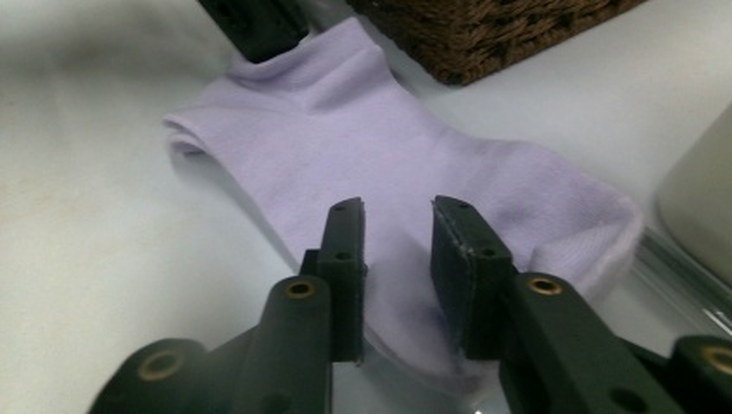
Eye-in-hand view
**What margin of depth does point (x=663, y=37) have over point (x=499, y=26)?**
approx. 1.3 inches

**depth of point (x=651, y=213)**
approx. 5.3 inches

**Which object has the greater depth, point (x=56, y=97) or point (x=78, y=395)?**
point (x=56, y=97)

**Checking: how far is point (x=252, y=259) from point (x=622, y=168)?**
approx. 5.7 inches

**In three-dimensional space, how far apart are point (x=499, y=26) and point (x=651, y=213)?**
approx. 3.8 inches

